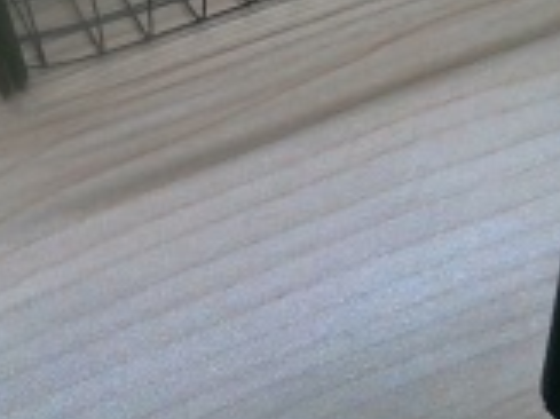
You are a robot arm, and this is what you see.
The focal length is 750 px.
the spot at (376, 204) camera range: 15.4 centimeters.
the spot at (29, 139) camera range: 16.0 centimeters.
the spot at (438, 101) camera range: 17.1 centimeters.
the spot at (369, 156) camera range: 16.1 centimeters.
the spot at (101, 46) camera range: 17.7 centimeters.
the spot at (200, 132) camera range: 16.3 centimeters.
